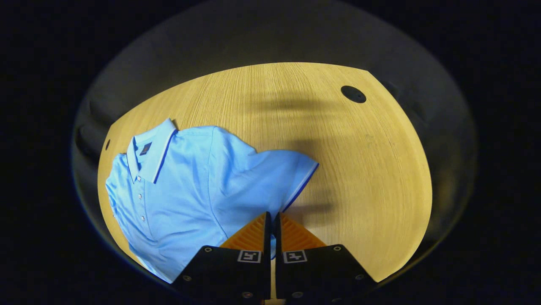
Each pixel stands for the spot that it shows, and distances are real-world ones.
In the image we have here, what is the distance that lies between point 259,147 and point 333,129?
0.324ft

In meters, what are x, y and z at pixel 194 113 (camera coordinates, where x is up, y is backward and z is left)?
(0.078, -0.187, 0.126)

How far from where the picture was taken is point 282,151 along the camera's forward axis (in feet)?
0.50

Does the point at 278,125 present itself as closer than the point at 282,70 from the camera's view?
Yes

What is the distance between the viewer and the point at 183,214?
0.14m

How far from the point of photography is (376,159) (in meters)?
0.14

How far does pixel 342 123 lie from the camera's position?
6.38 inches

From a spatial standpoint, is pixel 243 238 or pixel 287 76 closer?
pixel 243 238

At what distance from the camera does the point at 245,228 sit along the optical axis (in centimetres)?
10.3

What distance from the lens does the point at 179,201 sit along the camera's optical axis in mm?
142

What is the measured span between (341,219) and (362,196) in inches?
1.56

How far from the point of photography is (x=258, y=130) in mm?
165

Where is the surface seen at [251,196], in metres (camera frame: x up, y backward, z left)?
(-0.050, -0.139, 0.022)

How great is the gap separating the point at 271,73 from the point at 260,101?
0.09 meters

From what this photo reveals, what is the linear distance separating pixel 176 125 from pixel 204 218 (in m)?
0.17

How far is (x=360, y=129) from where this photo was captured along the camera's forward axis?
6.19 inches

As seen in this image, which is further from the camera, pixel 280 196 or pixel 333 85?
pixel 333 85

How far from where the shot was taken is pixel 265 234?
3.73 inches

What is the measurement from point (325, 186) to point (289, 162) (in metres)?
0.05

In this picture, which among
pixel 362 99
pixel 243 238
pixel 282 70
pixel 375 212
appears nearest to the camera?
pixel 243 238

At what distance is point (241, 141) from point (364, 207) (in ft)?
0.58

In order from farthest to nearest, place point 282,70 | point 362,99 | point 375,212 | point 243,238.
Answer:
point 282,70 > point 362,99 > point 375,212 > point 243,238

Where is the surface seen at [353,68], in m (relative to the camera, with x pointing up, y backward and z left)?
(0.243, -0.218, -0.202)
